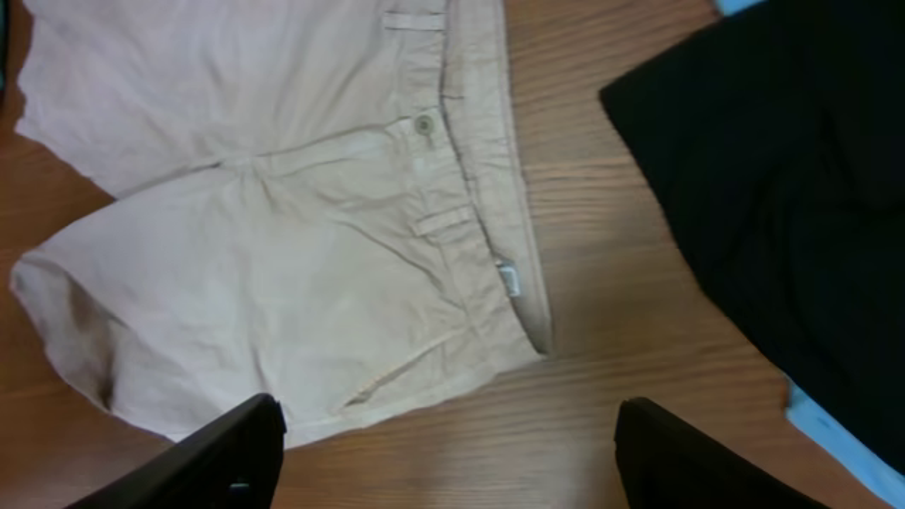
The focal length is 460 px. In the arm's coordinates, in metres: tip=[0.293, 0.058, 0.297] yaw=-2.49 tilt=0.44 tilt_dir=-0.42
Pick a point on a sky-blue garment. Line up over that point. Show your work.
Sky-blue garment: at (830, 440)
Spot straight below the gripper: (528, 276)
Offset right in the picture ≈ 0.226 m
Offset up in the picture ≈ -0.116 m
Picture right, in the arm's axes = (cos(yaw), sin(yaw)) = (cos(-2.49), sin(-2.49)) = (-0.795, -0.606)
Picture up, in the arm's axes = (-sin(yaw), cos(yaw)) = (0.606, -0.795)
Move = offset right × picture right + offset up × picture up = 0.226 × (-0.795, -0.606) + (-0.116) × (0.606, -0.795) = (-0.250, -0.045) m
Goal = tip + move = (0.293, 0.058) + (-0.250, -0.045) = (0.043, 0.013) m
Distance to move = √((-0.250)² + (-0.045)²) = 0.254 m
Already lined up (within 0.02 m)? 0.254 ≥ 0.02, so no
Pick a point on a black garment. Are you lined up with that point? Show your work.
Black garment: at (758, 115)
Spot straight below the gripper: (528, 276)
Offset right in the picture ≈ 0.167 m
Offset up in the picture ≈ 0.125 m
Picture right, in the arm's axes = (cos(yaw), sin(yaw)) = (cos(-2.49), sin(-2.49)) = (-0.795, -0.606)
Picture up, in the arm's axes = (-sin(yaw), cos(yaw)) = (0.606, -0.795)
Move = offset right × picture right + offset up × picture up = 0.167 × (-0.795, -0.606) + 0.125 × (0.606, -0.795) = (-0.057, -0.201) m
Goal = tip + move = (0.293, 0.058) + (-0.057, -0.201) = (0.236, -0.143) m
Distance to move = √((-0.057)² + (-0.201)²) = 0.209 m
Lined up (within 0.02 m)? 0.209 ≥ 0.02, so no
